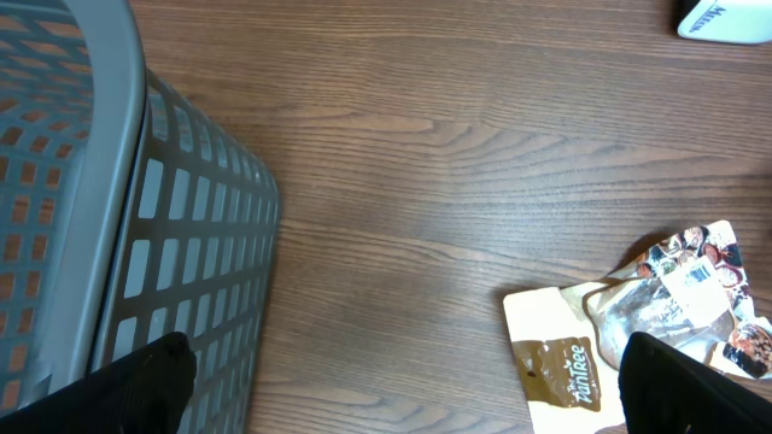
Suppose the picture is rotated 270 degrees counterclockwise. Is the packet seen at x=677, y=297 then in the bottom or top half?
Bottom.
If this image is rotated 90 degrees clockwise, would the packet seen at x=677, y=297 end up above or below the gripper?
Below.
